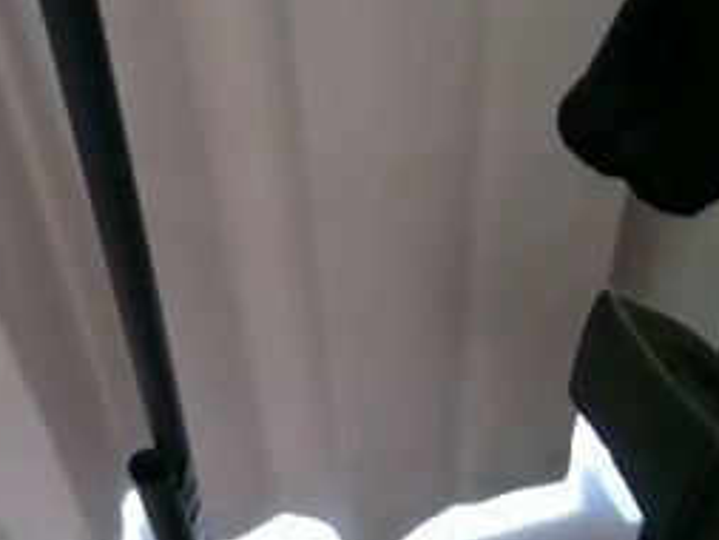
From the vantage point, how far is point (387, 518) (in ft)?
4.05

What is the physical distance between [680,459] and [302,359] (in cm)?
84.1

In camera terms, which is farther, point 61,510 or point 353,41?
point 61,510

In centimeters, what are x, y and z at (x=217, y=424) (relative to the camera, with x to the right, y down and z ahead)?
(-17.5, 19.1, 111.6)

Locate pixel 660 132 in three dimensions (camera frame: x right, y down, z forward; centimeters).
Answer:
(16.5, -7.6, 58.4)

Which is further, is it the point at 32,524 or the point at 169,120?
the point at 32,524

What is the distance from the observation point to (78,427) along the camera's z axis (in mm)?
1063

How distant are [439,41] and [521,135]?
13.0cm

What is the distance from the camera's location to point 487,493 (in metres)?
1.23

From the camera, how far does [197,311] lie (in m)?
1.00

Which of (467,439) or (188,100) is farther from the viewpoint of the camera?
(467,439)

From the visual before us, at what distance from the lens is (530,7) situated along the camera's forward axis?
0.82 metres

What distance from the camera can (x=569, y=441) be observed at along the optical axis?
1212mm

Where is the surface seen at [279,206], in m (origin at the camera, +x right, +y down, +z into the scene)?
(-0.081, -0.061, 0.913)

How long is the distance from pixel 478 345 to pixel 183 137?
0.41 m

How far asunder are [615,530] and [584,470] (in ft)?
0.29

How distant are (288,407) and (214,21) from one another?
49.5cm

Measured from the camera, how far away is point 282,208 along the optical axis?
91.7 cm

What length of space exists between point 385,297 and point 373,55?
27.3 centimetres

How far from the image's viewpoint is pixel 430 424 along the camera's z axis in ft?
3.72

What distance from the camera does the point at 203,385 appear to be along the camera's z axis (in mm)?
1069
